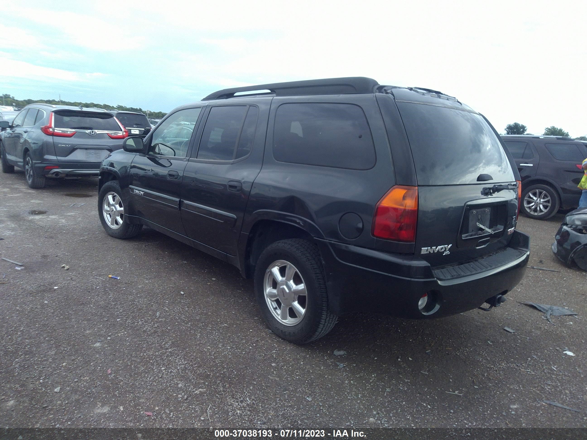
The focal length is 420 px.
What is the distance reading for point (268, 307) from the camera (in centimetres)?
344

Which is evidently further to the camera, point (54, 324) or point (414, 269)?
point (54, 324)

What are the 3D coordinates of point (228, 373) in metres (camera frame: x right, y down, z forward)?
(-0.45, 1.05, 2.88)

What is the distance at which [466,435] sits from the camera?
2432 millimetres

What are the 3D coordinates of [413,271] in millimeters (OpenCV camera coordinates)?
(732, 313, 2566)

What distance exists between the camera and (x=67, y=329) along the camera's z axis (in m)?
3.33

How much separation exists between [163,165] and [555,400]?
408 cm

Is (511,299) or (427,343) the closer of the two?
(427,343)

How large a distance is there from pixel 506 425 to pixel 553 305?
2307mm

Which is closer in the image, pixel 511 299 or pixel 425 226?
pixel 425 226

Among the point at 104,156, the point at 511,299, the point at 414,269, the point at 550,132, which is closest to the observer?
the point at 414,269

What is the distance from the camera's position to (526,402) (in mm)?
2748

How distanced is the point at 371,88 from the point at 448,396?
2.17m

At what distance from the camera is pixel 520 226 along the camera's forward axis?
314 inches

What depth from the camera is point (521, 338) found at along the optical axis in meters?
3.61

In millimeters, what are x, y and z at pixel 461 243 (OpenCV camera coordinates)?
(1148, 159, 2883)

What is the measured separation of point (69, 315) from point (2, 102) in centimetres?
6551

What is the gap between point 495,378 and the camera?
3004 mm

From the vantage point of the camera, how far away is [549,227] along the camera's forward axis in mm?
8227

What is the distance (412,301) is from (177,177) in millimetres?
2772

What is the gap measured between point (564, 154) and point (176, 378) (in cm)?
902

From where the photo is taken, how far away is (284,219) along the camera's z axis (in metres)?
3.16

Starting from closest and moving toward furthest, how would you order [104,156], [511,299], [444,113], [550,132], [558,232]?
1. [444,113]
2. [511,299]
3. [558,232]
4. [104,156]
5. [550,132]
